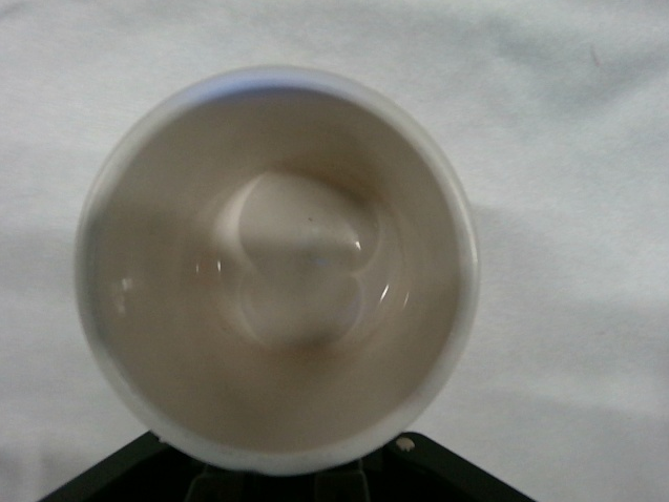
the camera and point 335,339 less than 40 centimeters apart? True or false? True.
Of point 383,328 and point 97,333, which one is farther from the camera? point 383,328
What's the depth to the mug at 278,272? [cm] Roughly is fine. 17
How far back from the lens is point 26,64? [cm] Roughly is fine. 20
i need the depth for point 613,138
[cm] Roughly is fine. 19
